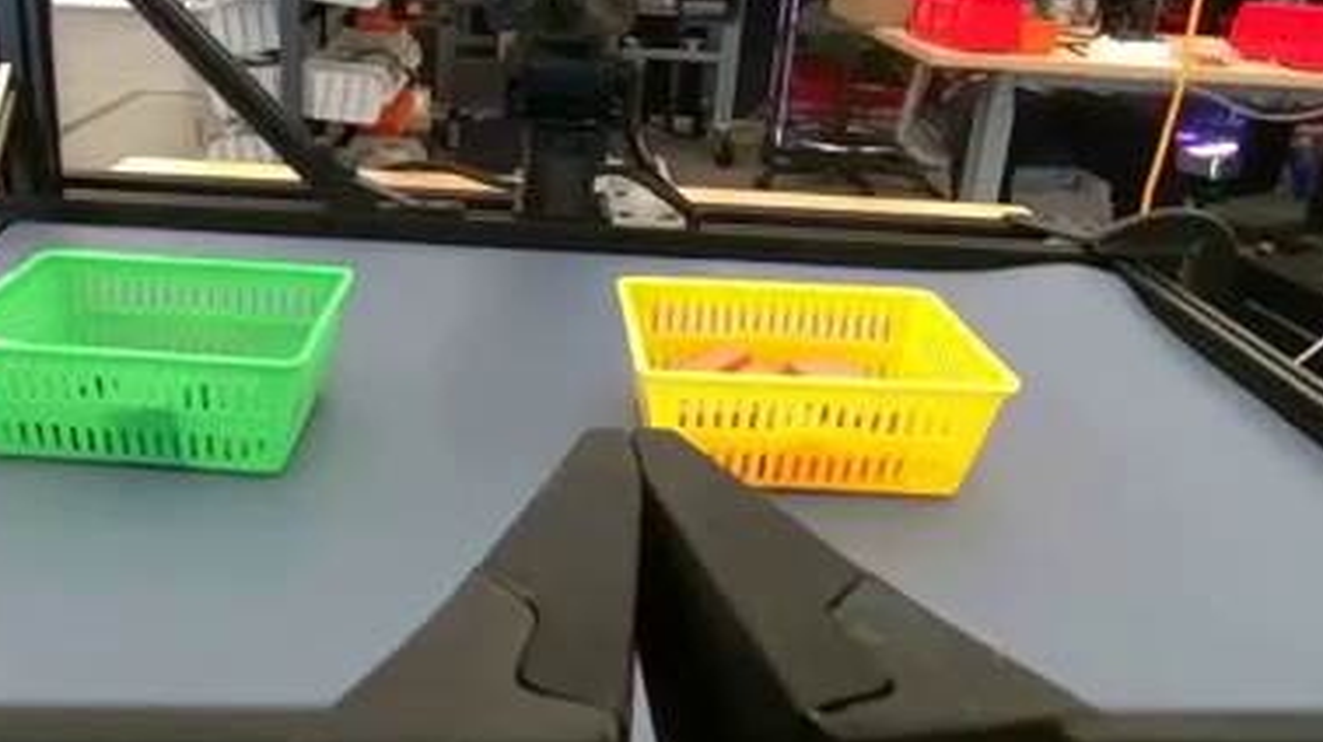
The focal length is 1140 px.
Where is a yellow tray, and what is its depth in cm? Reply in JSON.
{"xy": [880, 432], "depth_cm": 44.4}
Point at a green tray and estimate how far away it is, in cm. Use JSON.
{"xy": [134, 358], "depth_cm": 42.8}
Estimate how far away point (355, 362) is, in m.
0.566
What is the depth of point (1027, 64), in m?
2.364
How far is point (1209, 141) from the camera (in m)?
3.463
